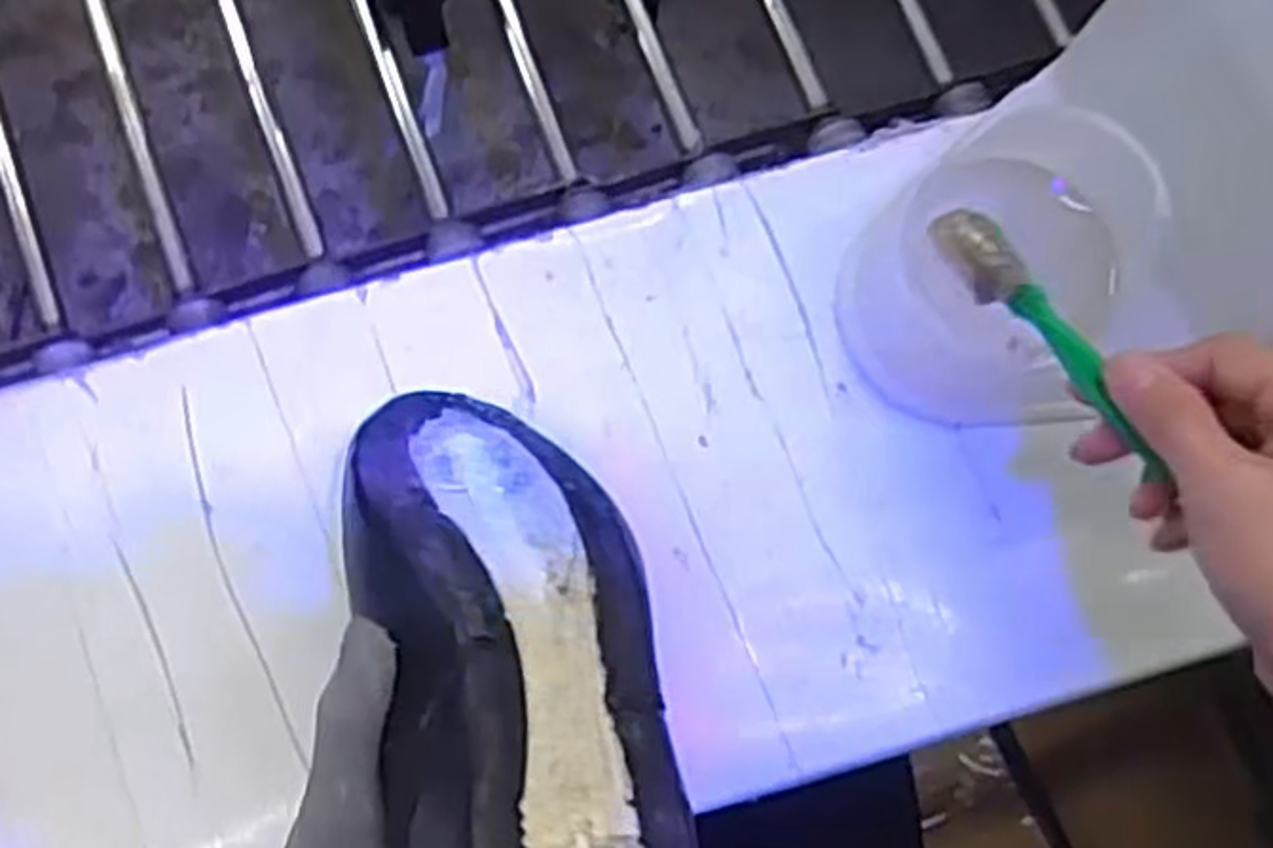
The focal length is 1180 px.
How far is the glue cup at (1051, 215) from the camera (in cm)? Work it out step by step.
Opposite edges: (844, 261), (1159, 261)
Physical span ~ 11.5 cm
Span in the image = 1159 - 844 = 315 px
Distance = focal length * physical span / span in the image = 1180 * 11.5 / 315 = 43.1 cm
